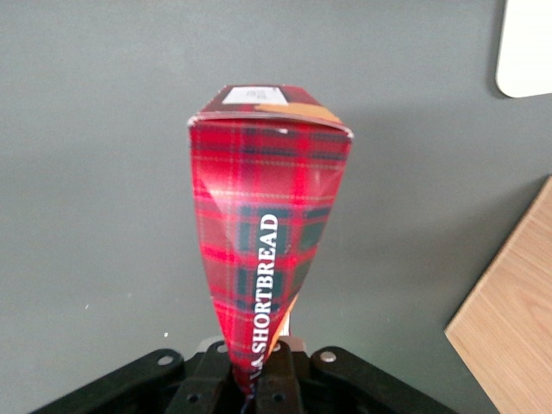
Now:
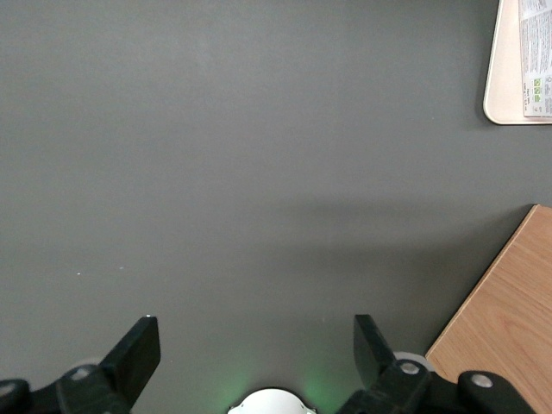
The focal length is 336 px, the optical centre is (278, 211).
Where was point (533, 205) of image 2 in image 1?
[548, 176]
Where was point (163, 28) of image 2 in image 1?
[124, 36]
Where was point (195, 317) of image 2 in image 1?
[213, 330]
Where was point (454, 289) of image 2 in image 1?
[470, 267]
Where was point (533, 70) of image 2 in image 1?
out of view
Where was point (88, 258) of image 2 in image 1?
[92, 291]
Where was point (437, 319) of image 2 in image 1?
[454, 297]
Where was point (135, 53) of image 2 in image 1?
[98, 70]
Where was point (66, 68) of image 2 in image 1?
[22, 98]
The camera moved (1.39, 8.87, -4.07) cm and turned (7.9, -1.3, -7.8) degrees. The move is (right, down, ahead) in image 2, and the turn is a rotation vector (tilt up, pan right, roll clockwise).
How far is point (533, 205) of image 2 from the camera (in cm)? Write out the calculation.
In image 1: (548, 176)
Lens distortion: small
With the camera's turn undone = (548, 176) rotated by (-7.9, 1.3, 7.8) degrees = (561, 260)
Disparity in y = 260 - 205 = 55 px
Pixels from centre = 260 - 211 = 49 px
Depth = (focal length * move down - pixels from centre * move ahead) / disparity = (336 * 8.87 - 49 * (-4.07)) / 55 = (2980.32 - (-199.43)) / 55 = 3179.75 / 55 = 57.8 cm
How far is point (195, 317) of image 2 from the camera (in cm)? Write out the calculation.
In image 1: (213, 330)
Lens distortion: small
With the camera's turn undone = (213, 330) rotated by (-7.9, 1.3, 7.8) degrees = (198, 374)
Disparity in y = 374 - 317 = 57 px
Pixels from centre = 374 - 211 = 163 px
Depth = (focal length * move down - pixels from centre * move ahead) / disparity = (336 * 8.87 - 163 * (-4.07)) / 57 = (2980.32 - (-663.41)) / 57 = 3643.73 / 57 = 63.9 cm
